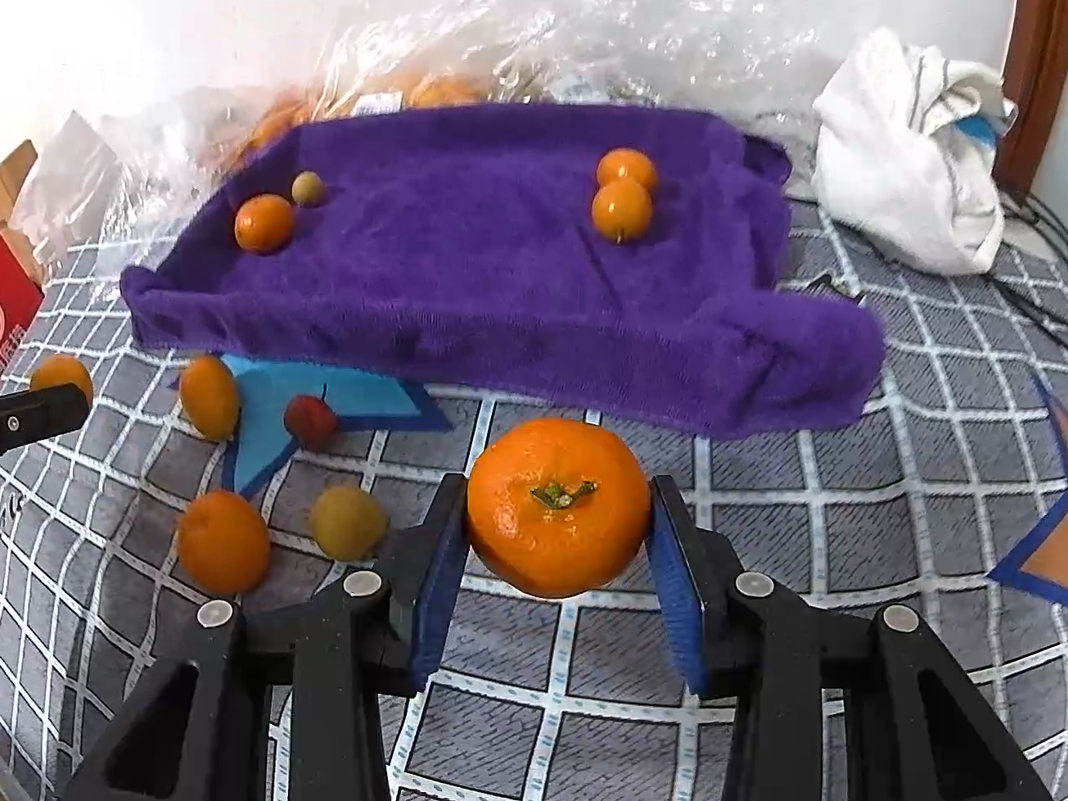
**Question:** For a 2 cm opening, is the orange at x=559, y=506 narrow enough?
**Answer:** Nope

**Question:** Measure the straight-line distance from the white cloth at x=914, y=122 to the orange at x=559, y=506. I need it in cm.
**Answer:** approx 29.1 cm

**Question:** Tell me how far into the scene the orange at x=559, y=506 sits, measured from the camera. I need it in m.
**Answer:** 0.098 m from the camera.

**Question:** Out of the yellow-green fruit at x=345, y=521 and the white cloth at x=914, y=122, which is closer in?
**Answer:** The yellow-green fruit is closest.

